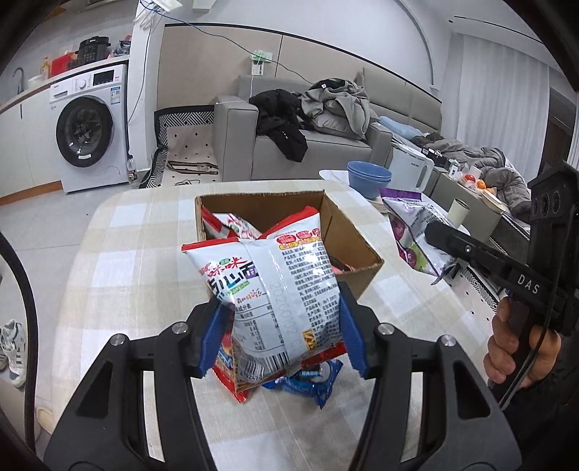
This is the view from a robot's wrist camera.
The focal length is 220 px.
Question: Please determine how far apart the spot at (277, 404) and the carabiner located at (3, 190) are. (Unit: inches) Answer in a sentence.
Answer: I can't spot any carabiner.

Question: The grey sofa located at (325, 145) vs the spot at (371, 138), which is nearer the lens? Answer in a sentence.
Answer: That's the grey sofa located at (325, 145).

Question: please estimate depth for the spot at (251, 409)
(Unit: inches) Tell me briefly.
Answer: Somewhere near 8 inches.

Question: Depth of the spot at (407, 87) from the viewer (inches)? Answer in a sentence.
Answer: The spot at (407, 87) sits about 99 inches away.

